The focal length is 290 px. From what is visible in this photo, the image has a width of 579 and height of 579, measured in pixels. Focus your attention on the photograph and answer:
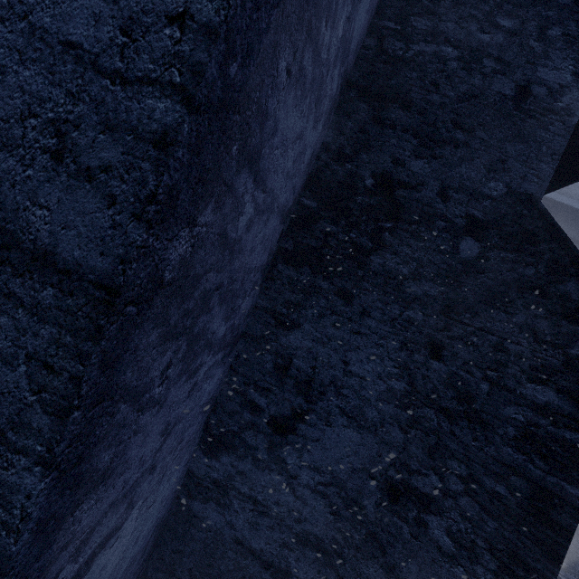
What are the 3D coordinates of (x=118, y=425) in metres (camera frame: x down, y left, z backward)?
(0.60, 0.75, -1.27)

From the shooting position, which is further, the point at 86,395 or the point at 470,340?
the point at 470,340

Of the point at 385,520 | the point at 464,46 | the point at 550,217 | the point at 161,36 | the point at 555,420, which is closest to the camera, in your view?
the point at 161,36

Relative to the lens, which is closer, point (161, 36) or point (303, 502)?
point (161, 36)

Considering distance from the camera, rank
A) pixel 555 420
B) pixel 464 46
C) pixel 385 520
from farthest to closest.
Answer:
pixel 464 46, pixel 385 520, pixel 555 420

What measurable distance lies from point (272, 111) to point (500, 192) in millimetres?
2809

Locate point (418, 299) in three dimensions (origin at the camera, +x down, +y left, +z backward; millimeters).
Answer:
(114, -1412, -3170)

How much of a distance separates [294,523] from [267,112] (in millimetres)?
3967

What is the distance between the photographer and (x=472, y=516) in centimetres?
258

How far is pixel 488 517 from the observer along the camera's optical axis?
98.8 inches

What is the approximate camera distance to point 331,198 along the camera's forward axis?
3.28 meters

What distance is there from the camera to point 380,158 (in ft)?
10.6

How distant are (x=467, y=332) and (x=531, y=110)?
97.3 inches

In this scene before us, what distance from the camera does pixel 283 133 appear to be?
1853mm

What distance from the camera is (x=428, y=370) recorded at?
10.2 feet

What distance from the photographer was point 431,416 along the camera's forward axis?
117 inches

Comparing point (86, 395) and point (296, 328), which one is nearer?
point (86, 395)

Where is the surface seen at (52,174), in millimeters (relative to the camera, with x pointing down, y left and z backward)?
(-372, 764, -935)

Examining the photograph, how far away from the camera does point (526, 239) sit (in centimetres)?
282

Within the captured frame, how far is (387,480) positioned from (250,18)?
12.4ft

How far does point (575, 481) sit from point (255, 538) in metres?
3.12

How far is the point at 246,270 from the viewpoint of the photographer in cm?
234

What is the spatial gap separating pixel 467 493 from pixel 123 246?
3402mm
